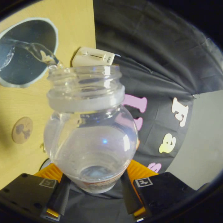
From the camera's point of view, which is nearer: the spot at (x=31, y=143) or the round coaster @ (x=22, y=130)?
The round coaster @ (x=22, y=130) sits closer.
Depth of the small white box @ (x=93, y=57) from the viewer?
Roughly 34.7 centimeters from the viewpoint.
How far into the scene is the spot at (x=177, y=118), counting from the camera?
99.9 centimeters from the camera.
